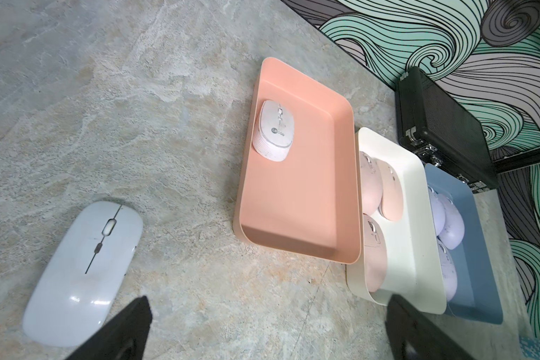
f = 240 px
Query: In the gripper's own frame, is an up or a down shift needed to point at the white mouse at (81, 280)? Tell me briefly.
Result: It's down in the gripper's frame.
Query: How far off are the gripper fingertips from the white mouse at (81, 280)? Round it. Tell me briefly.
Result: Around 18 centimetres to the white mouse at (81, 280).
